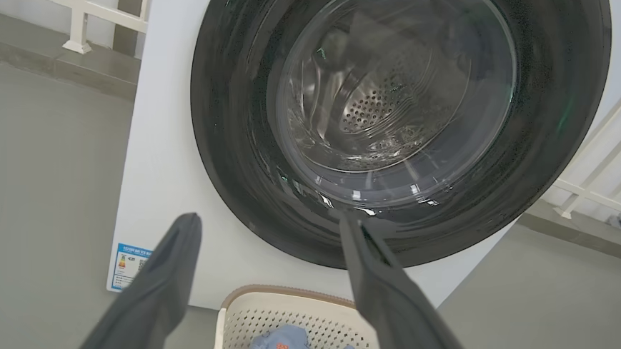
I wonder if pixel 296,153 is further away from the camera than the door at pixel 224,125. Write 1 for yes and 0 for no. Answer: 1
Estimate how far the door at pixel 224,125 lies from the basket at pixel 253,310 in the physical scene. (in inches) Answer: 12.0 inches
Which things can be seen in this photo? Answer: A white washing machine with a dark round door, a basket holding blue cloth, a blue and white label, white railings, a grey floor and two gripper fingers.
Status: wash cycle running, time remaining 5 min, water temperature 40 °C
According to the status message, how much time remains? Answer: 5 min
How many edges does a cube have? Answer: 12 edges
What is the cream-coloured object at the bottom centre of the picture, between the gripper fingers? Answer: A basket
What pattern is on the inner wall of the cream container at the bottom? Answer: Rows of small holes
